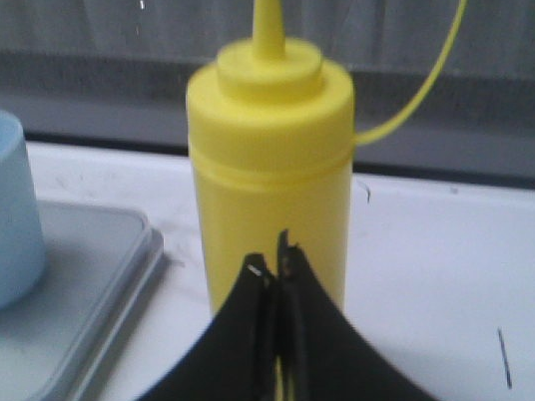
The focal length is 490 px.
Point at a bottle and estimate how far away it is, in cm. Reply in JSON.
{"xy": [270, 107], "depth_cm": 16.0}
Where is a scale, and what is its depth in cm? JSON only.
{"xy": [31, 353], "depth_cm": 24.0}
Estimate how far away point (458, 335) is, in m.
0.283
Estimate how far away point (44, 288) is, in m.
0.274
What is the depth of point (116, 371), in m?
0.270
